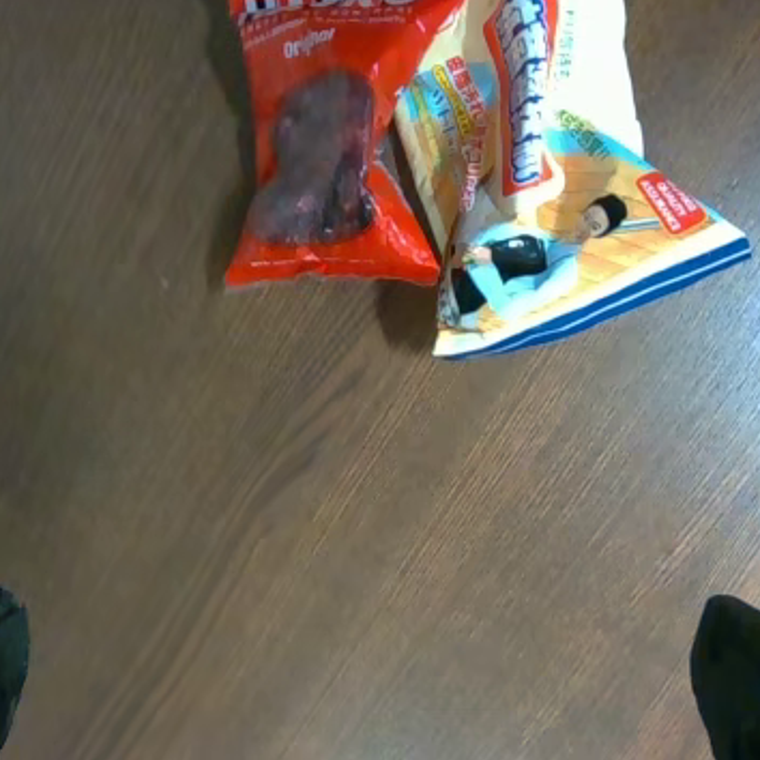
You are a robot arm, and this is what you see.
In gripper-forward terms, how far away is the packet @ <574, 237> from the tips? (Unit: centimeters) 21.6
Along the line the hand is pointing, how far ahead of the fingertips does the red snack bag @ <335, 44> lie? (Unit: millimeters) 248
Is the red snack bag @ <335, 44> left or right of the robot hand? left
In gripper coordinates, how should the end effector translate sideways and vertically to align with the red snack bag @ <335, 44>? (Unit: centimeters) left by 1.0, up by 7.6
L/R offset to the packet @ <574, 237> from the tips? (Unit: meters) right by 0.089
